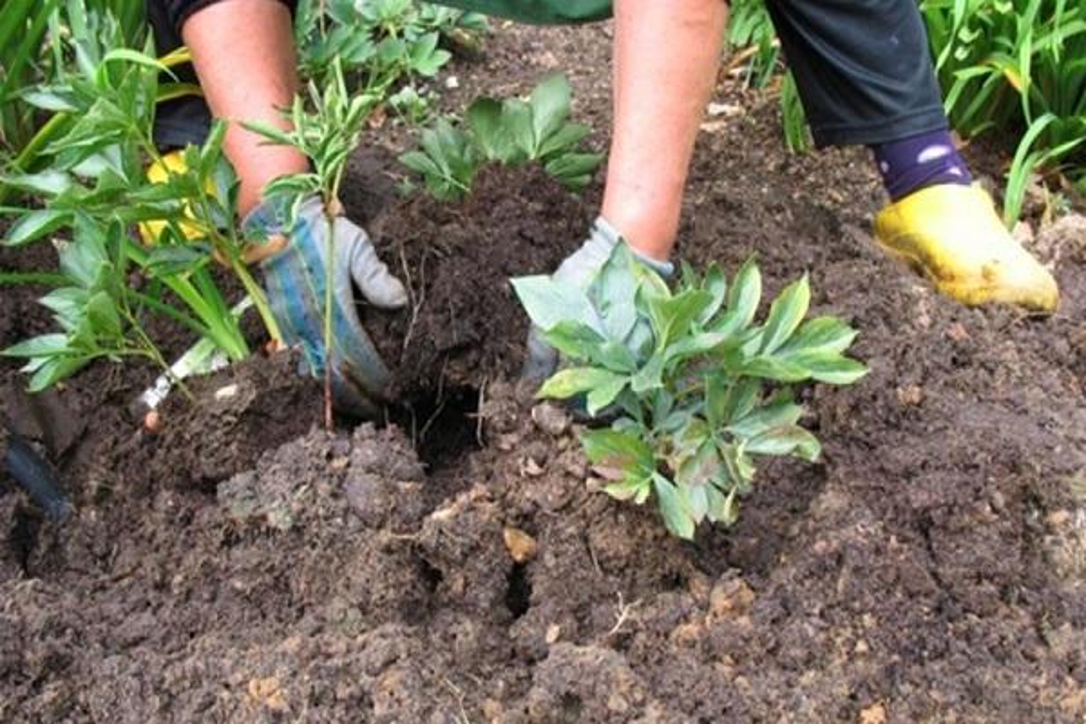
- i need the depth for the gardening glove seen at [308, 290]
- Maybe 5.7 ft.
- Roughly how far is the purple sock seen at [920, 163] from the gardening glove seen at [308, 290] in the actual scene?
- About 2.0 ft apart.
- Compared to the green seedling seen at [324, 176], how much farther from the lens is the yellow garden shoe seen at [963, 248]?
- I'd say 1.1 ft.
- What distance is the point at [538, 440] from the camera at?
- That's 5.3 ft.
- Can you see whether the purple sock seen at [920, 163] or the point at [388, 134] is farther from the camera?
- The point at [388, 134] is further.
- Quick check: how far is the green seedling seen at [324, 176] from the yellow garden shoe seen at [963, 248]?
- Around 2.1 ft.
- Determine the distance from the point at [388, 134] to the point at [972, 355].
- Close to 2.5 ft.
